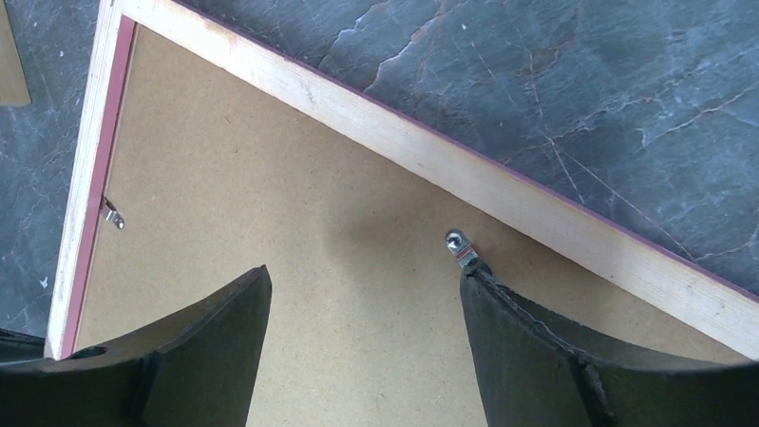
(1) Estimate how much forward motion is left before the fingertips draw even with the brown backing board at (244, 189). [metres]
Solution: The brown backing board at (244, 189): 0.052 m.
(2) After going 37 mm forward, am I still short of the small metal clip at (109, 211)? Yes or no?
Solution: Yes.
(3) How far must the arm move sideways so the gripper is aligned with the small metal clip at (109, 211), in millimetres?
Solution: Roughly 143 mm to the left.
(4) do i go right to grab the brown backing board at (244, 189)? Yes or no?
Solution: No.
